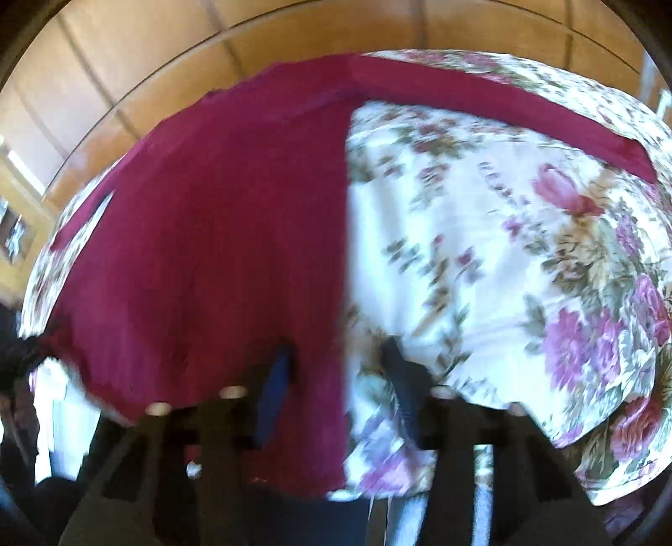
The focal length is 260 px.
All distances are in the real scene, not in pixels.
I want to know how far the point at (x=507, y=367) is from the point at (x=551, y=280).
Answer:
about 0.061 meters
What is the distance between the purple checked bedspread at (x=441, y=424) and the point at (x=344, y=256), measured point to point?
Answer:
I can't spot any purple checked bedspread.
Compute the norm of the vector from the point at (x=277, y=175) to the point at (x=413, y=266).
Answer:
about 0.125 meters
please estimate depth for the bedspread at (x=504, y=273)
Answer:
about 0.122 meters
